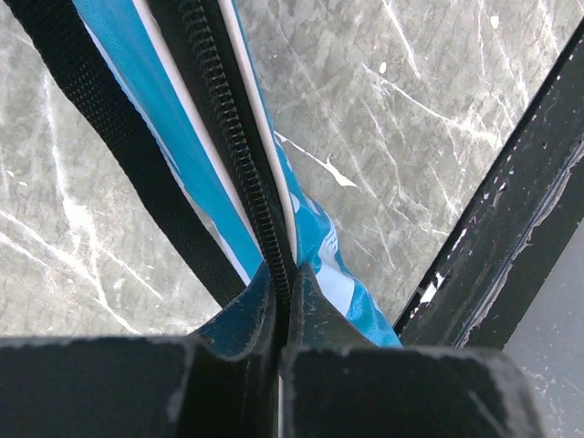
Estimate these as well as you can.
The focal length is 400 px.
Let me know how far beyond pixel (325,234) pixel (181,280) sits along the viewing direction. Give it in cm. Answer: 11.8 centimeters
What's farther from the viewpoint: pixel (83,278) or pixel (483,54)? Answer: pixel (483,54)
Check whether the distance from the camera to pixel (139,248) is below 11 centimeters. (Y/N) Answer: N
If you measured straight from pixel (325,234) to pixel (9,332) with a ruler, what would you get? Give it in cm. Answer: 22.9 centimeters
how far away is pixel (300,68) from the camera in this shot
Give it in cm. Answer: 27.5 centimeters
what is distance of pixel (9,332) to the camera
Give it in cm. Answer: 26.1 centimeters
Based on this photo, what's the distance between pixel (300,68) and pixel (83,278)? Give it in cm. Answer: 20.5 centimeters
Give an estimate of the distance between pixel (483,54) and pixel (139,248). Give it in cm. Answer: 30.3 centimeters
